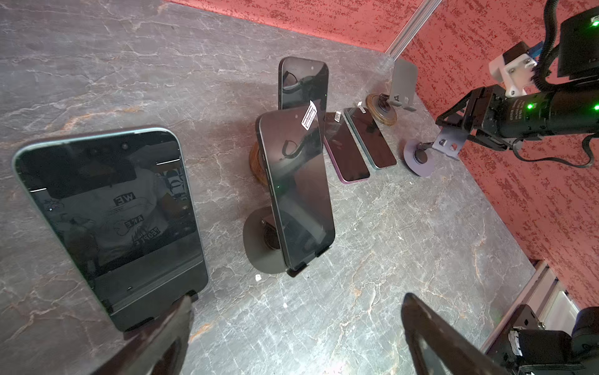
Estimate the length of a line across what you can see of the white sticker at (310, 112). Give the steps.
True size: about 2.6 cm
Opposite edges: (304, 128), (314, 104)
Size in the image = sqrt((314 - 304)^2 + (128 - 104)^2) = 26 px
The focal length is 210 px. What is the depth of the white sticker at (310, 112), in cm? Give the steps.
Distance = focal length * true size / size in the image = 210 * 2.6 / 26 = 21.0 cm
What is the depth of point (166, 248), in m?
0.16
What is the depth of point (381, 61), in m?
0.68
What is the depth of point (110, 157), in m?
0.12
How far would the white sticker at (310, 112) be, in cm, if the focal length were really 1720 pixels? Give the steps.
Distance = focal length * true size / size in the image = 1720 * 2.6 / 26 = 172.0 cm
